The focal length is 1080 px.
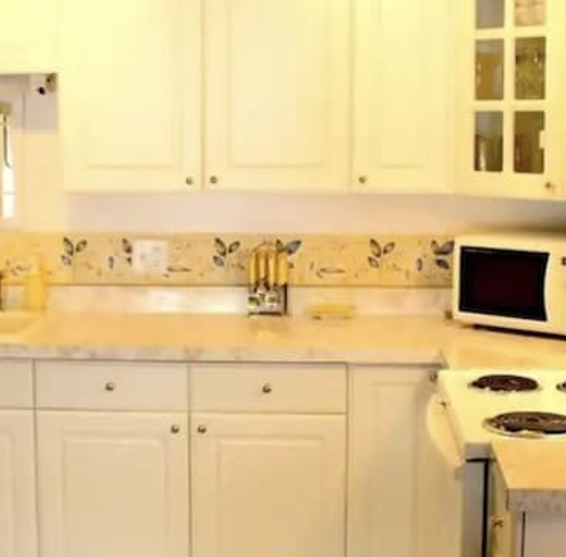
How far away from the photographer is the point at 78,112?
3.34m

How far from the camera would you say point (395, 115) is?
3333mm

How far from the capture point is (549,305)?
3224mm

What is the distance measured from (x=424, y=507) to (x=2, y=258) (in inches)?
65.3

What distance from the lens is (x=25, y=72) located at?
3.35 meters

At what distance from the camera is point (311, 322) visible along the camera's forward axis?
11.5 ft

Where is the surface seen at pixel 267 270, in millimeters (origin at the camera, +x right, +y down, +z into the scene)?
(-52, -26, 3605)

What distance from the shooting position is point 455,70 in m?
3.31

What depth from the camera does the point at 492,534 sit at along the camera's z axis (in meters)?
2.20

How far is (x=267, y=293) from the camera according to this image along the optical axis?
3617 millimetres

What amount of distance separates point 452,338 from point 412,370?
0.22m

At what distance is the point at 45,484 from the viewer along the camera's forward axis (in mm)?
3184

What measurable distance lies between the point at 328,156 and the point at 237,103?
329 millimetres

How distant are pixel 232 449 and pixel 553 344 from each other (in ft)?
3.24

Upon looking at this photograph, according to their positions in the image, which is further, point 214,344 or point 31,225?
point 31,225

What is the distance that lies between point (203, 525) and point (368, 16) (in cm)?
162

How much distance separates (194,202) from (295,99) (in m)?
0.58

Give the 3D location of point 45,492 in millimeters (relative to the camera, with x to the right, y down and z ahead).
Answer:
(-709, 636, 3189)

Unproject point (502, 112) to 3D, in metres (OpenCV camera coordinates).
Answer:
(0.65, -0.49, 3.22)
